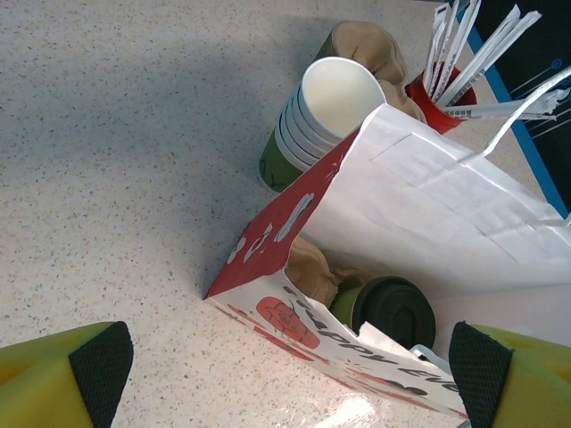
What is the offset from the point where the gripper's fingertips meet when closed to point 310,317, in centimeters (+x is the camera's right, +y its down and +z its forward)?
(1.1, 1.6, 7.3)

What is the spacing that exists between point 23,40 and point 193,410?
44.2cm

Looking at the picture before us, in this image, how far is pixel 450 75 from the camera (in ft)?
1.62

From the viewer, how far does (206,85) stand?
0.46 m

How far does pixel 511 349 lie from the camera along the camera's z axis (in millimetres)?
73

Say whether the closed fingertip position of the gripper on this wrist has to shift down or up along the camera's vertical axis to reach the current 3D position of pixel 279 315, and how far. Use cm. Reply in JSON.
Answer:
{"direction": "down", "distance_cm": 2.7}

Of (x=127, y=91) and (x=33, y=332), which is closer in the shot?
(x=33, y=332)

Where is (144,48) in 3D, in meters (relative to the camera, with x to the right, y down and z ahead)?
(-0.181, -0.212, 0.442)

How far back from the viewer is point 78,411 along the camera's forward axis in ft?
0.24

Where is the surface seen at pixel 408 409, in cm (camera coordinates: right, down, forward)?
(15.2, 24.4, 42.7)

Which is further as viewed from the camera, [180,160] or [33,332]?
[180,160]

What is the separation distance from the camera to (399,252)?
337 mm

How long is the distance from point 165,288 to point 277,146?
0.19 m

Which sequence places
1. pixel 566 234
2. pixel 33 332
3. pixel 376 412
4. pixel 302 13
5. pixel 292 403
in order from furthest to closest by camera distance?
pixel 302 13 → pixel 376 412 → pixel 292 403 → pixel 33 332 → pixel 566 234

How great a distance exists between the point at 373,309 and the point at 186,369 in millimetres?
197

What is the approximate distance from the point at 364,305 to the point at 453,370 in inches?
9.25

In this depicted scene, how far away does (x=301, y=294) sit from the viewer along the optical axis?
0.15 metres

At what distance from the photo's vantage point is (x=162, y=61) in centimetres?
44.7

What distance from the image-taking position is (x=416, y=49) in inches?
26.06

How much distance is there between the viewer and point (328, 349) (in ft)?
0.65

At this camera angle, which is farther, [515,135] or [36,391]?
[515,135]

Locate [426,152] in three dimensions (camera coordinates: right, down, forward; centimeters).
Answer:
(8.6, -3.8, 21.3)

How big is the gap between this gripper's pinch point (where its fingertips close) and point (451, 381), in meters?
0.12

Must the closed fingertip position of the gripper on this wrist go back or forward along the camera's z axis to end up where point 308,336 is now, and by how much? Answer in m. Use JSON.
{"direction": "forward", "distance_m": 0.106}

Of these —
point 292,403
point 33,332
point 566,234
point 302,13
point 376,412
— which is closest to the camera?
point 566,234

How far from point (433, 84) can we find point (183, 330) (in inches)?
17.50

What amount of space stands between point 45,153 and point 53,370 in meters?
0.37
